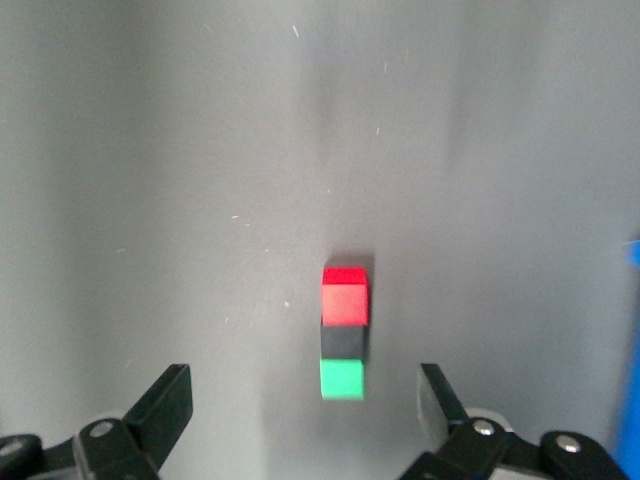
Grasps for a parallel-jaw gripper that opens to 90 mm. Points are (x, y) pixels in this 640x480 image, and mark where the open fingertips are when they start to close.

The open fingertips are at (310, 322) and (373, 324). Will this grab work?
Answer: Yes

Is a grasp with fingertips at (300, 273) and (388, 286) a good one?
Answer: Yes

